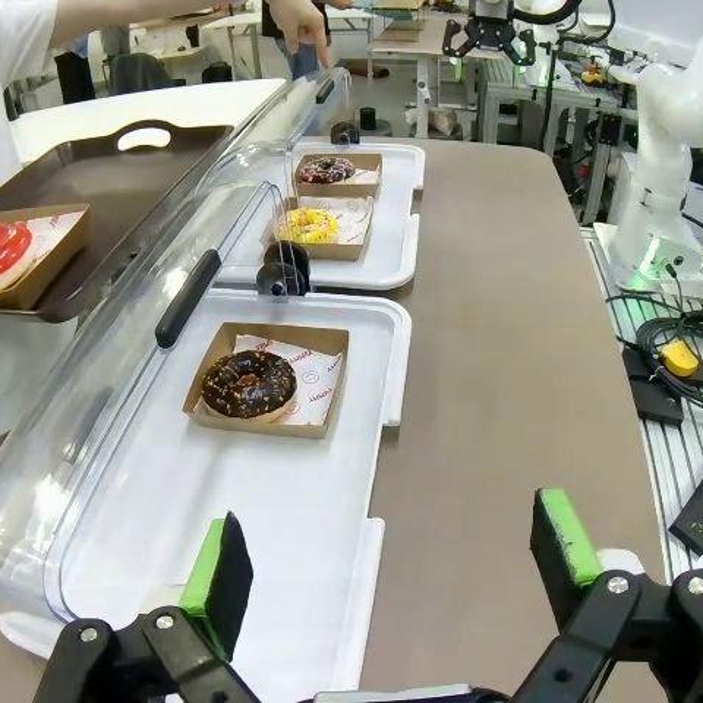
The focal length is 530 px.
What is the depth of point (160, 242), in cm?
42.9
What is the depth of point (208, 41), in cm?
348.5
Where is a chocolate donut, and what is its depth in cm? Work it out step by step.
Position in the image: (248, 384)
Edges: (204, 379), (294, 390)
Size in the image = sqrt((294 - 204)^2 + (390 - 379)^2) = 91 px
Physical size: about 9.1 cm
Distance = focal length * physical size / size in the image = 530 * 9.1 / 91 = 53.0 cm
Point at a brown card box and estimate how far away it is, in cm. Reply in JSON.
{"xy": [322, 340], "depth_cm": 56.1}
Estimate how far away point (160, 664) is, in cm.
8.6
